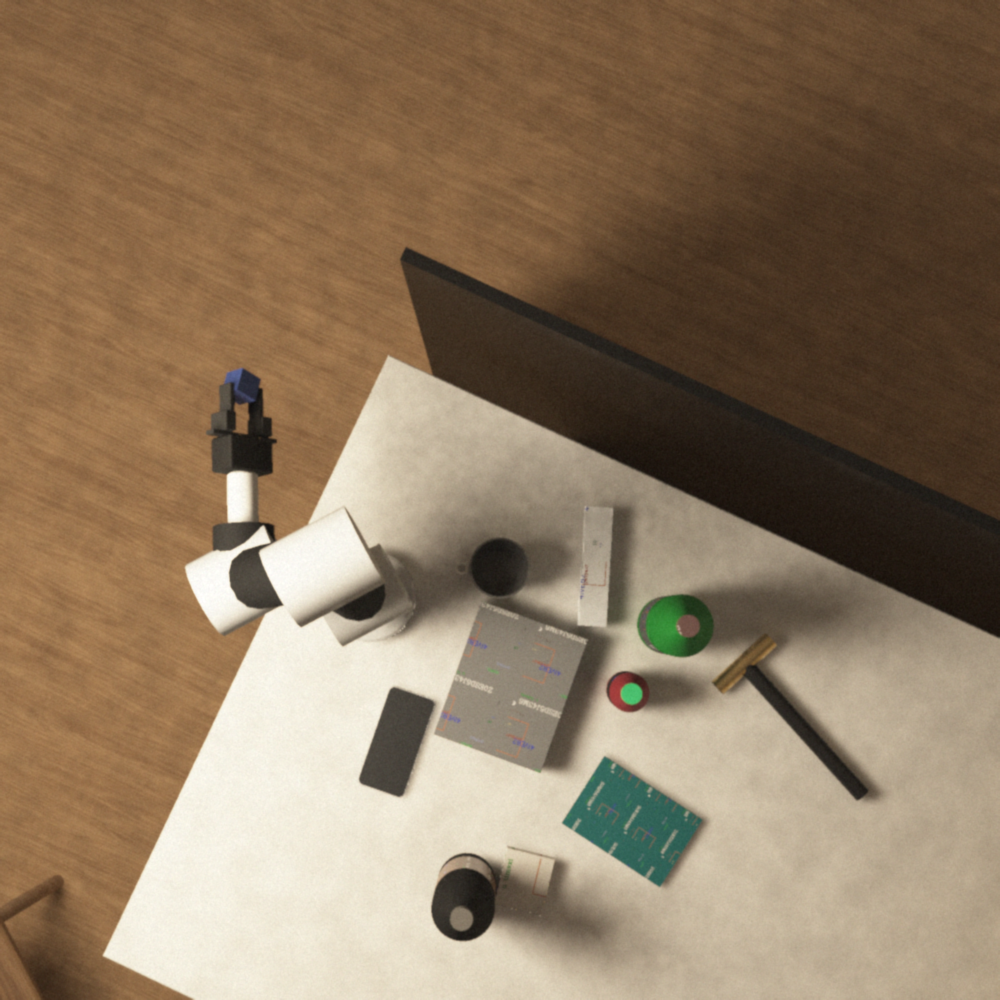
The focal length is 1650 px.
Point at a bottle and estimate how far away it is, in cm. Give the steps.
Location: (464, 897)
Edges: (433, 895), (494, 898)
Size in the image = √((494 - 433)² + (898 - 895)²) = 61 px
True size ≈ 8.3 cm
Depth = focal length · true size / size in the image = 1650 · 8.3 / 61 = 224.5 cm
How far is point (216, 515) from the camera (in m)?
3.397
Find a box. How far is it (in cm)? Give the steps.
Location: (524, 880)
Edges: (517, 909), (531, 852)
Size in the image = √((531 - 517)² + (909 - 852)²) = 59 px
True size ≈ 8.7 cm
Depth = focal length · true size / size in the image = 1650 · 8.7 / 59 = 243.3 cm
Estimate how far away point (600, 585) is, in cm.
249.2
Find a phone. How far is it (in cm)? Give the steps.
Location: (396, 741)
Edges: (379, 791), (413, 692)
Size in the image = √((413 - 379)² + (791 - 692)²) = 105 px
True size ≈ 15.8 cm
Depth = focal length · true size / size in the image = 1650 · 15.8 / 105 = 248.3 cm
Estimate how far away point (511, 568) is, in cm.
252.8
